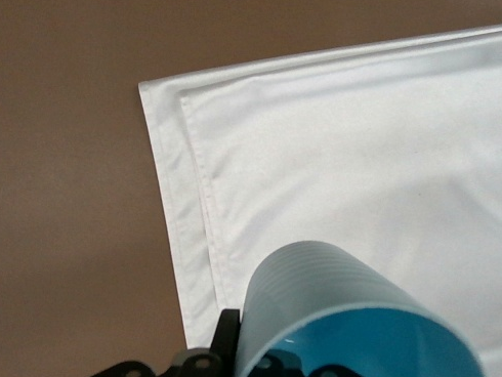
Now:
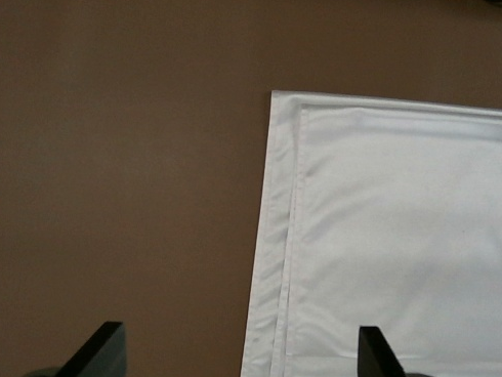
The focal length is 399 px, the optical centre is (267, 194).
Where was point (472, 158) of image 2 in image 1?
[408, 103]
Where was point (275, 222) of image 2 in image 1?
[190, 245]
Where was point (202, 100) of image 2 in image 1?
[57, 119]
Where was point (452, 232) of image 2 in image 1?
[406, 198]
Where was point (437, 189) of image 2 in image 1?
[376, 151]
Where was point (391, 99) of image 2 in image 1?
[292, 56]
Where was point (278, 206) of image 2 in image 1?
[188, 225]
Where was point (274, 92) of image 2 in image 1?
[141, 85]
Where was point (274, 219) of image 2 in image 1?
[188, 242]
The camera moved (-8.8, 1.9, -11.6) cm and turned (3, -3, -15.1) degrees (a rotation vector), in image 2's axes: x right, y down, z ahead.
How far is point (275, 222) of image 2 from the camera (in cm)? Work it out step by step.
In image 1: (190, 245)
Lens distortion: small
Corrected for the turn = (190, 245) rotated by (-3, 3, 15.1) degrees = (198, 246)
Shift in x = 198 - 275 = -77 px
Pixels from centre = 198 - 267 = -69 px
Depth = (focal length × move right - pixels from centre × move ahead) / shift = (399 × (-8.8) - (-69) × (-11.6)) / (-77) = (-3511.2 - 800.4) / (-77) = -4311.6 / (-77) = 56.0 cm
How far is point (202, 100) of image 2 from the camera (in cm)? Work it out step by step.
In image 1: (57, 119)
Lens distortion: small
Corrected for the turn = (57, 119) rotated by (-3, 3, 15.1) degrees = (108, 94)
Shift in x = 108 - 202 = -94 px
Pixels from centre = 108 - 267 = -159 px
Depth = (focal length × move right - pixels from centre × move ahead) / shift = (399 × (-8.8) - (-159) × (-11.6)) / (-94) = (-3511.2 - 1844.4) / (-94) = -5355.6 / (-94) = 57.0 cm
